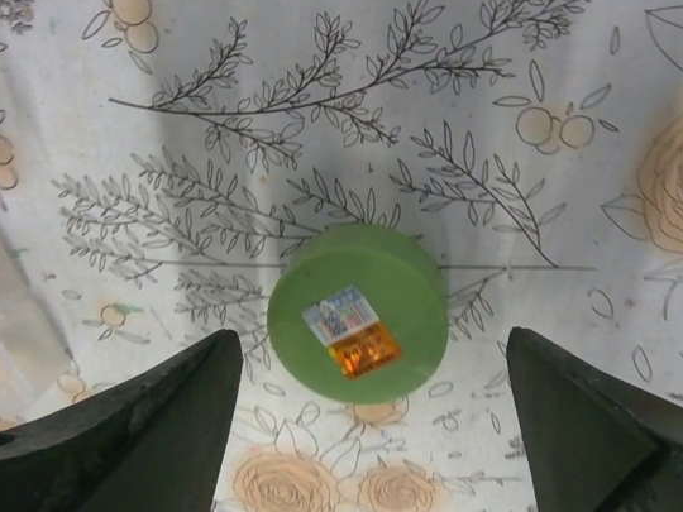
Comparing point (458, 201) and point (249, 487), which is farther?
point (249, 487)

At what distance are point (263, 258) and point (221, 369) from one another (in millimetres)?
39

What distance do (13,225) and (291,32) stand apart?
10.7 cm

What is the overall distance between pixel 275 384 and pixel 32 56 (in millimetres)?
117

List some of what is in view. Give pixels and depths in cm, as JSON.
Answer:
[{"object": "green cap", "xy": [357, 312], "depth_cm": 14.5}, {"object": "patterned mat", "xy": [593, 118], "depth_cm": 13.2}]

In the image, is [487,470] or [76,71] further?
[487,470]

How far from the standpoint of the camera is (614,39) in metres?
0.125

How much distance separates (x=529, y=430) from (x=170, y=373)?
0.083 metres

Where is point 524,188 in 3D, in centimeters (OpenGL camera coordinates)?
(4.8, 1.8, -14.2)

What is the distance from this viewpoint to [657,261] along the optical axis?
143mm

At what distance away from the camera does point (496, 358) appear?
163 millimetres

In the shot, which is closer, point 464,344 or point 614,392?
point 614,392

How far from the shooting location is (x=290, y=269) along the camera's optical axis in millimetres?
145

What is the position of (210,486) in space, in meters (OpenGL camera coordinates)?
(-0.030, -0.053, -0.127)

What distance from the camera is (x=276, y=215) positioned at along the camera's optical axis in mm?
157

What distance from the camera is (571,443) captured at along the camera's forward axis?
0.323 feet

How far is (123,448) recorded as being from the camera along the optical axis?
84 millimetres

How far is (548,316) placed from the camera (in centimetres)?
15.5
